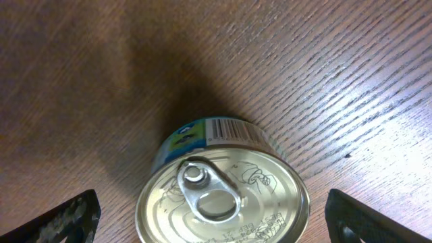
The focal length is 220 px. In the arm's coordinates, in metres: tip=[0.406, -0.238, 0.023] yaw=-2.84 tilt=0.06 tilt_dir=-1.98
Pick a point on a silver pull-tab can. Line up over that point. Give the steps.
Silver pull-tab can: at (223, 196)
Where the gripper would land: (213, 200)
Gap right in the picture ≈ 0.004 m
Gap up in the picture ≈ 0.003 m
Picture right, in the arm's axes = (cos(yaw), sin(yaw)) = (cos(-2.84), sin(-2.84)) = (-0.955, -0.297)
Picture up, in the arm's axes = (-sin(yaw), cos(yaw)) = (0.297, -0.955)
Move = gap right × picture right + gap up × picture up = 0.004 × (-0.955, -0.297) + 0.003 × (0.297, -0.955) = (-0.003, -0.004) m
Goal = tip + move = (0.406, -0.238) + (-0.003, -0.004) = (0.403, -0.242) m
Length of the move = √((-0.003)² + (-0.004)²) = 0.005 m
Lined up to begin with (within 0.02 m)? 0.005 < 0.02, so yes
